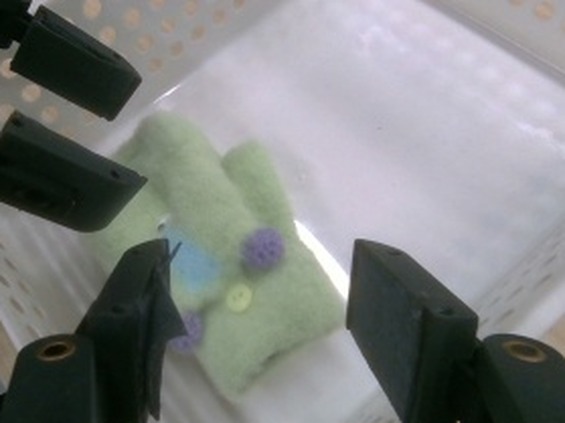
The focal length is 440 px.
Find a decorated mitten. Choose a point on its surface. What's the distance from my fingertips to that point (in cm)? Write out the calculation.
Where the fingertips would meet: pixel (254, 268), depth ≈ 11.2 cm
Decorated mitten: pixel (258, 300), depth ≈ 16.4 cm
Ahead = object depth - fingertip depth = 16.4 - 11.2 = 5.2 cm
Right of the fingertips ≈ 0.5 cm
Down from the fingertips ≈ 1.5 cm
Straight-line distance = √(ahead² + right² + down²) = √(5.2² + 0.5² + 1.5²) = 5.4 cm
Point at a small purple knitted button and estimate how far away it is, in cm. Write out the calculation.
Pixel: (264, 247)
Opposite edges: (246, 266), (278, 235)
Apparent span = √((278 - 246)² + (266 - 235)²) = 45 px
True span ≈ 1.6 cm
Distance = focal length × true span / apparent span = 440 × 1.6 / 45 = 15.6 cm
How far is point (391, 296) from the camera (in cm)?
8.3
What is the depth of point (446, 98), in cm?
22.2
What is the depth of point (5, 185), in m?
0.093
